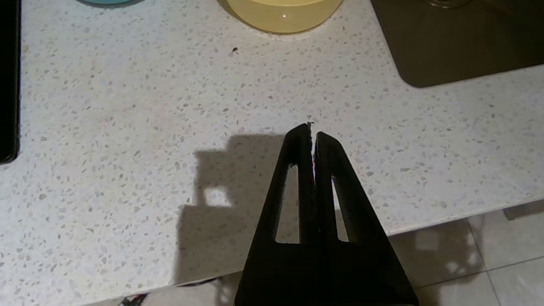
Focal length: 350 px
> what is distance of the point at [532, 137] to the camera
About 26.2 centimetres
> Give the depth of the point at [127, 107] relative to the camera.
About 26.5 centimetres
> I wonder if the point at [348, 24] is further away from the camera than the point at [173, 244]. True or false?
True
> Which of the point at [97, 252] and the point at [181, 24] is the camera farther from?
The point at [181, 24]
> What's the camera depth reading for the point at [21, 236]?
About 23.2 centimetres
